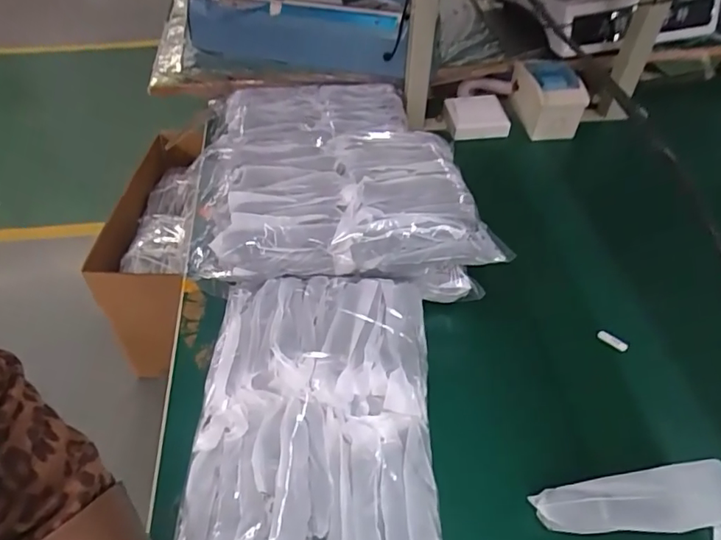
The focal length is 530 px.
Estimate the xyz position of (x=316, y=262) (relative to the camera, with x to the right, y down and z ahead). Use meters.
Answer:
(-0.046, -0.008, 0.550)

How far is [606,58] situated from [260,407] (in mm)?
761

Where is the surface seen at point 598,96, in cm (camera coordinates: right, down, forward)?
(38.7, -28.3, 89.3)

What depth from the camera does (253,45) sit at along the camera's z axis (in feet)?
2.90

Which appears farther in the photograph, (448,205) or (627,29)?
(627,29)

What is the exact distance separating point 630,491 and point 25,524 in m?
0.45

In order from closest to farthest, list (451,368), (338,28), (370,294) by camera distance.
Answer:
(370,294), (451,368), (338,28)

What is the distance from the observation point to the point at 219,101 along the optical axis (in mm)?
857

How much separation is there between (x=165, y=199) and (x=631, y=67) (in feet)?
3.62

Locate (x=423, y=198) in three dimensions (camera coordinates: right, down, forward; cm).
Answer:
(6.6, -7.5, 56.3)

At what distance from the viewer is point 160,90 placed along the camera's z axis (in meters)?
0.80

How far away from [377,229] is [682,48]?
2.175 feet

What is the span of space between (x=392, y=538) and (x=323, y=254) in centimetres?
26.6

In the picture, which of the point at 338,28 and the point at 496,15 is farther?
the point at 496,15

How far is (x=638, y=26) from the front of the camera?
2.570 ft

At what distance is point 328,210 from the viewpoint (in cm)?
55.0

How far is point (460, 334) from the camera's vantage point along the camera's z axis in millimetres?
740

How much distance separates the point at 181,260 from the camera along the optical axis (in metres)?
1.21

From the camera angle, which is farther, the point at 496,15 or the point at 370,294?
the point at 496,15

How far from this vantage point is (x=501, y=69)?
86.8 cm

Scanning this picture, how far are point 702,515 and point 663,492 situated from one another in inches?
1.31

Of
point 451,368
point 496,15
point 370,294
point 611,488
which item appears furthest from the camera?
point 496,15

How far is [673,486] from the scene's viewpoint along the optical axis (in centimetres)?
45.3
